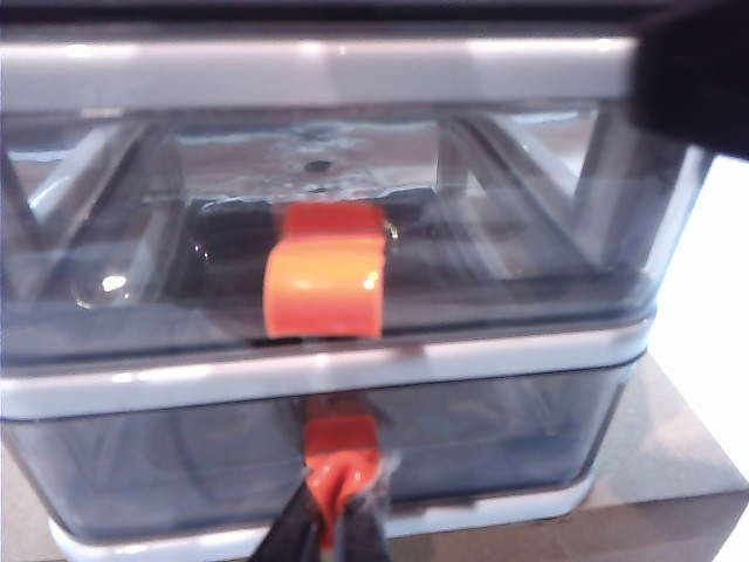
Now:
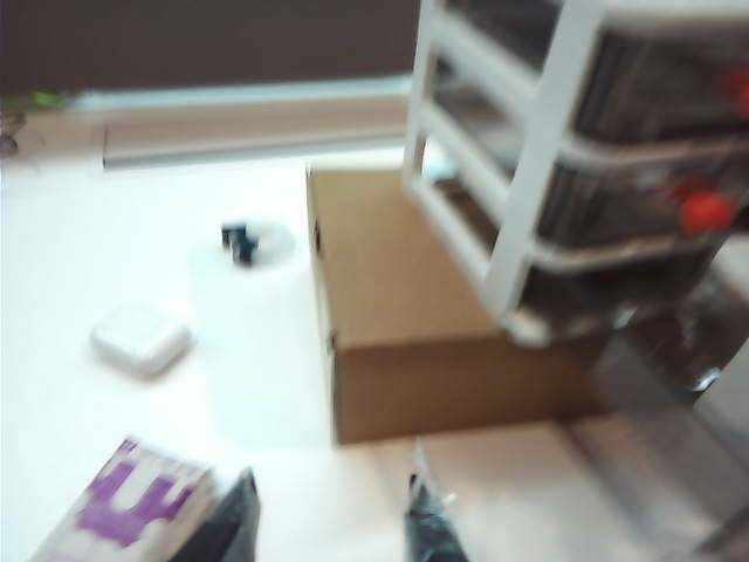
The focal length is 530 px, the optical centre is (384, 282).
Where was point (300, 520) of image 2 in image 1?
out of view
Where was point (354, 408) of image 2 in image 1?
out of view
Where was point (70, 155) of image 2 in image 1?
out of view
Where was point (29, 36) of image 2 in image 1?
out of view
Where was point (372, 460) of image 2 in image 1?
out of view
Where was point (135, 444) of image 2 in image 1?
out of view
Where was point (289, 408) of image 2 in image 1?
out of view
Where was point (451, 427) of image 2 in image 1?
out of view
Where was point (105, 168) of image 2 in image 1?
out of view
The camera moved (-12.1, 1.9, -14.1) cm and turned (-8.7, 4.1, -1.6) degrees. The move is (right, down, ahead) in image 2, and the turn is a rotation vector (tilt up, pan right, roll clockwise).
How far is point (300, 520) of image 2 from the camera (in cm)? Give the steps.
Same point in image 1: out of view, so can't triangulate
Depth ≈ 27.6 cm
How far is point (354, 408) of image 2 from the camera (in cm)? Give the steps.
Same point in image 1: out of view, so can't triangulate
Depth ≈ 28.2 cm
